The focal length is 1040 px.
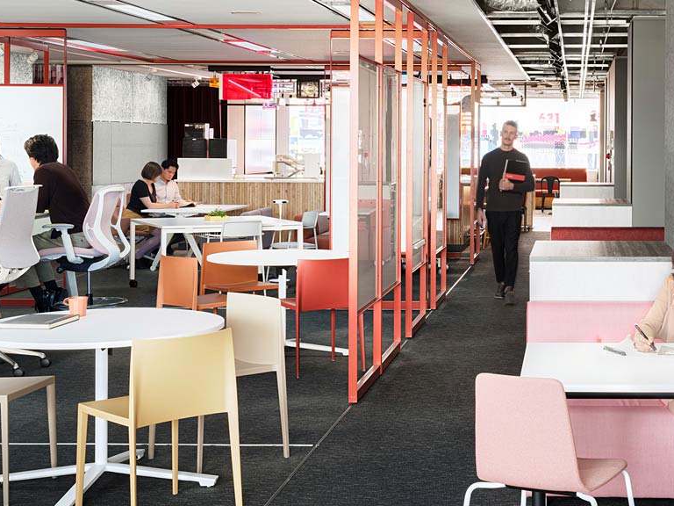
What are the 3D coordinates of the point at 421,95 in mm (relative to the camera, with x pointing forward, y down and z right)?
(8650, -1314, 707)

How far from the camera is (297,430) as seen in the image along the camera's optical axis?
5.61m

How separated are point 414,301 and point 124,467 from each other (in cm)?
573

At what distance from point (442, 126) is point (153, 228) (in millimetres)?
4345

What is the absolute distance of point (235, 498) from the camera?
13.6ft

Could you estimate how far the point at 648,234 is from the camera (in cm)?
838

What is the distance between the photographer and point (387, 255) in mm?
7185

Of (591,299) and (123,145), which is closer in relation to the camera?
(591,299)

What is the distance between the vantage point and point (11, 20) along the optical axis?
10.5 m

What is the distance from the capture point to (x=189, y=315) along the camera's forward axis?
4731 mm

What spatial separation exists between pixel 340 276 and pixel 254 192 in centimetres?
761

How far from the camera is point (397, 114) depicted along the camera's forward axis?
7.44 metres

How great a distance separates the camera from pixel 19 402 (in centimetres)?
633

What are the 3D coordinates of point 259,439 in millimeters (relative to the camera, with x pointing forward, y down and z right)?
(5421, 972, -404)

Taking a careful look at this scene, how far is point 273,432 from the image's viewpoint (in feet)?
18.2

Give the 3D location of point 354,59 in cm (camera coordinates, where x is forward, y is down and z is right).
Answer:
(590, -110, 10)

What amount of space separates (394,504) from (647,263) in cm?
201

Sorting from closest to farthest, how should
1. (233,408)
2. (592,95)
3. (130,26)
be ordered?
(233,408), (130,26), (592,95)

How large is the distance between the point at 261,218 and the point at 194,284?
14.7ft

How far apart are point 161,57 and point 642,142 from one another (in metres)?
7.33

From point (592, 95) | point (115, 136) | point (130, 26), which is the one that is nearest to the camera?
point (130, 26)

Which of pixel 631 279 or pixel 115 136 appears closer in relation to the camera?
pixel 631 279

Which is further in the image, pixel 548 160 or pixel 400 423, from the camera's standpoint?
pixel 548 160
